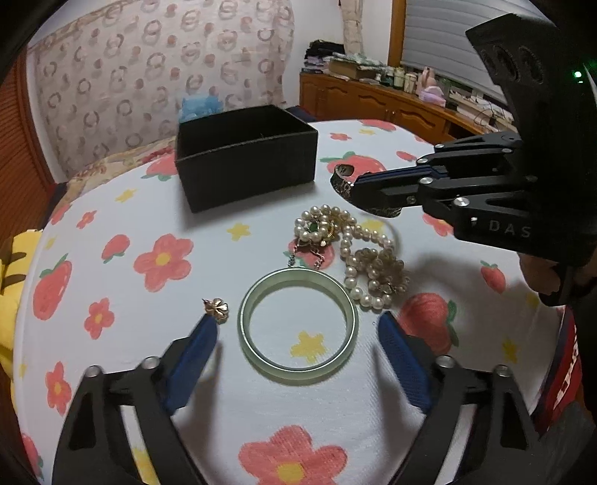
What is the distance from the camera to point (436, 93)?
944 millimetres

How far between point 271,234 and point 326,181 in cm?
9.5

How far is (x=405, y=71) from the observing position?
4.202 ft

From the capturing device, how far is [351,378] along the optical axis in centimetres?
11.2

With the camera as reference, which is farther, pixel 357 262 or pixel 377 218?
pixel 377 218

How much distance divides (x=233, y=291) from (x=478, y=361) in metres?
0.181

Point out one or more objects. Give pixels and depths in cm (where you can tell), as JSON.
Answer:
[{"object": "silver cuff bracelet", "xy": [344, 181]}, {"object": "pale green jade bangle", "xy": [298, 322]}, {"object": "small gold earring", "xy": [218, 308], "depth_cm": 13.4}, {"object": "white cloth", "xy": [123, 208], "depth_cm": 20.4}, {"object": "black open box", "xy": [246, 153], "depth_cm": 17.4}]

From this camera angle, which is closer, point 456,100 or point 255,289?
point 255,289

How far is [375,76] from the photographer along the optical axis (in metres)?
1.283

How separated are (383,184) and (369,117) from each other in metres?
1.607

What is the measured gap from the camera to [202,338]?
9.4 cm

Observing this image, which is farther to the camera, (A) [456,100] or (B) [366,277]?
(A) [456,100]

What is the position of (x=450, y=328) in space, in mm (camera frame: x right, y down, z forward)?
(107, 52, 129)

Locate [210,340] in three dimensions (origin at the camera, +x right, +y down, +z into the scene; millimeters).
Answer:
(-44, 43, 103)

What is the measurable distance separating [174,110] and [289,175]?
6.537ft

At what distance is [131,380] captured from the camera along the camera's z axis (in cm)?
5.7

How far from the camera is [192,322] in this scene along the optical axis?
0.426 ft

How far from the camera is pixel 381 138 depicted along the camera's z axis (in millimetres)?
332
